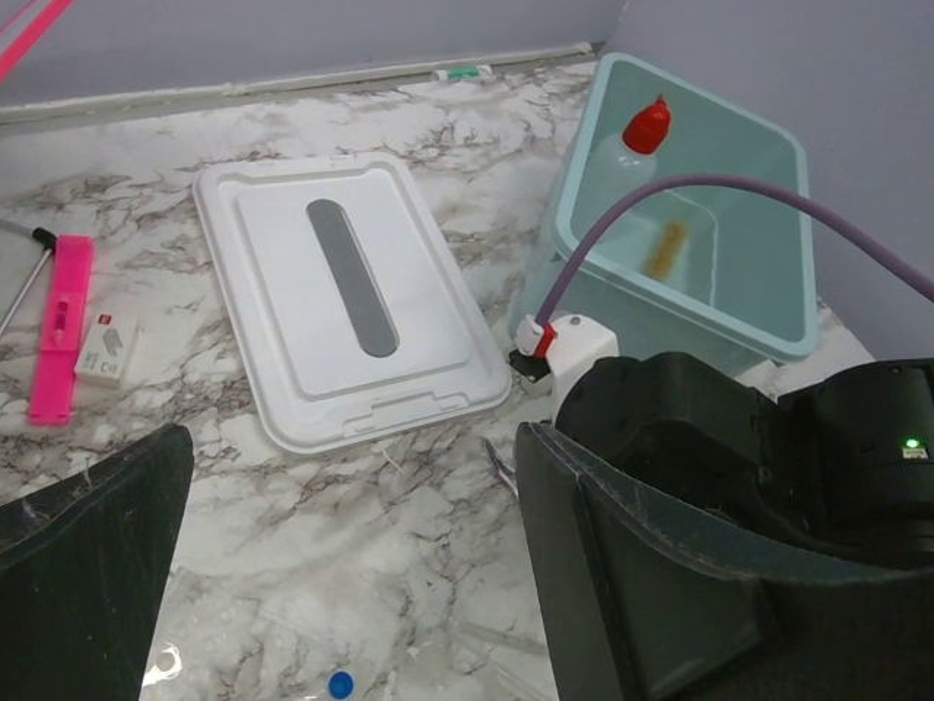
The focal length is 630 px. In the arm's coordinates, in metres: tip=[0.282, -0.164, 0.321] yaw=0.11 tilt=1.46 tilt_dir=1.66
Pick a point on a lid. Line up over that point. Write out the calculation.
Lid: pixel (374, 361)
Going straight down, the gripper lands at: (255, 649)
Error right in the image ≈ 0.070 m
Error up in the image ≈ 0.212 m
Image right, in the arm's axes = (cos(yaw), sin(yaw)) = (cos(0.11), sin(0.11)) = (0.994, 0.110)
Image up, in the arm's axes = (-sin(yaw), cos(yaw)) = (-0.110, 0.994)
Move = error right * image right + error up * image up = 0.070 * (0.994, 0.110) + 0.212 * (-0.110, 0.994) = (0.046, 0.218) m
Goal = tip + move = (0.282, -0.164) + (0.046, 0.218) = (0.328, 0.054) m
Distance to move = sqrt(0.046^2 + 0.218^2) = 0.223 m
Lined up before the move (within 0.02 m)? 0.223 >= 0.02, so no
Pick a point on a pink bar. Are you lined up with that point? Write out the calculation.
Pink bar: pixel (73, 249)
Going straight down, the gripper lands at: (255, 649)
Error right in the image ≈ -0.173 m
Error up in the image ≈ 0.279 m
Image right, in the arm's axes = (cos(yaw), sin(yaw)) = (cos(0.11), sin(0.11)) = (0.994, 0.110)
Image up, in the arm's axes = (-sin(yaw), cos(yaw)) = (-0.110, 0.994)
Move = error right * image right + error up * image up = -0.173 * (0.994, 0.110) + 0.279 * (-0.110, 0.994) = (-0.203, 0.258) m
Goal = tip + move = (0.282, -0.164) + (-0.203, 0.258) = (0.079, 0.094) m
Distance to move = sqrt((-0.203)^2 + 0.258^2) = 0.328 m
Lined up (within 0.02 m)? 0.328 >= 0.02, so no
